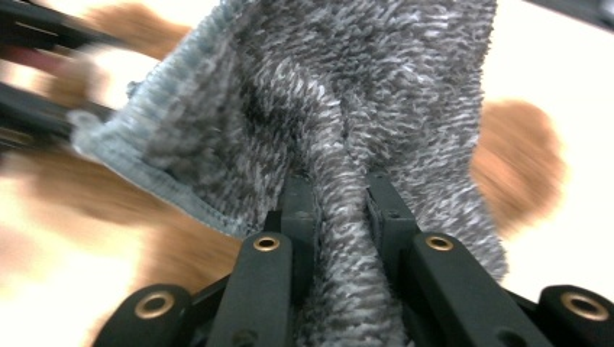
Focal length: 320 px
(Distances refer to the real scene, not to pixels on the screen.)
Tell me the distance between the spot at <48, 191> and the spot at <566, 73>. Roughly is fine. approximately 0.47 metres
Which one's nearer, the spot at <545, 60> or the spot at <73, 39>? the spot at <73, 39>
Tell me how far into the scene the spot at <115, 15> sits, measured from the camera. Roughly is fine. approximately 0.30 metres
